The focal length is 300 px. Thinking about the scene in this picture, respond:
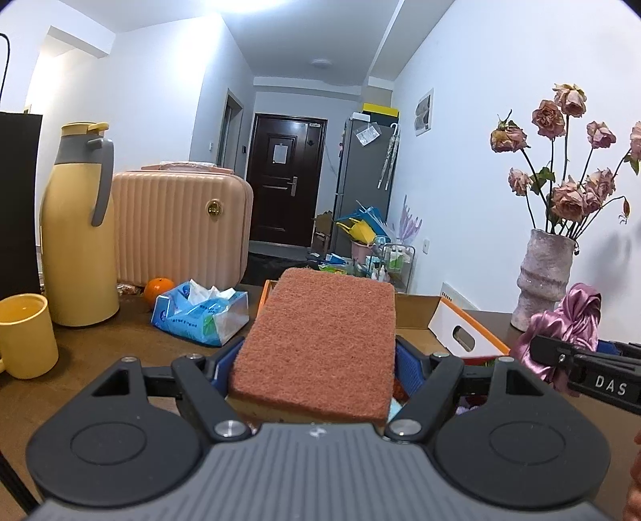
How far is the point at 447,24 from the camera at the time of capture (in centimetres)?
150.3

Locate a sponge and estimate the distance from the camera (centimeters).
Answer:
(321,341), 12.7 centimeters

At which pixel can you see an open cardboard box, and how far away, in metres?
(417, 313), 0.537 metres

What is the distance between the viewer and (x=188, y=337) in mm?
391

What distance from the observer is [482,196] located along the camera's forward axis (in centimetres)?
124.8

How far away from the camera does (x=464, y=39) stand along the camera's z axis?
1.292m

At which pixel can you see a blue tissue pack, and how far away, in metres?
(200, 313), 0.401 metres

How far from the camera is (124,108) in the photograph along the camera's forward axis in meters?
2.235

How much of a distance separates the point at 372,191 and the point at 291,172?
6.455 feet

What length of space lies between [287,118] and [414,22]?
9.365 ft

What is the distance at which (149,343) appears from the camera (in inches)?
14.42

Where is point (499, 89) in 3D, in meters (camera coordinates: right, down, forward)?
(0.841, -0.827, 1.024)

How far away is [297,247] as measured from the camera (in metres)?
4.744

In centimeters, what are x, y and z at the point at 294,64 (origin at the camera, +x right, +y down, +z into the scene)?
(-33.7, -275.3, 337.9)

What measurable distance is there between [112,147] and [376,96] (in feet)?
12.316

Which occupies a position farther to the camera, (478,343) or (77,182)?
(478,343)

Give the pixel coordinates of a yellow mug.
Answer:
[24, 335]

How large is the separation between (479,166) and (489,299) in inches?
25.64

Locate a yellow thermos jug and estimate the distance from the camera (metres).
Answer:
[76, 237], 0.320 metres

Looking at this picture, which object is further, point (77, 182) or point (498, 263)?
point (498, 263)

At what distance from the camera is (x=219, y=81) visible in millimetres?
2665

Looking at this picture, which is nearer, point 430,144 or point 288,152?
point 430,144

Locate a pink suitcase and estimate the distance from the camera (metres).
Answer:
(180, 225), 0.492 metres
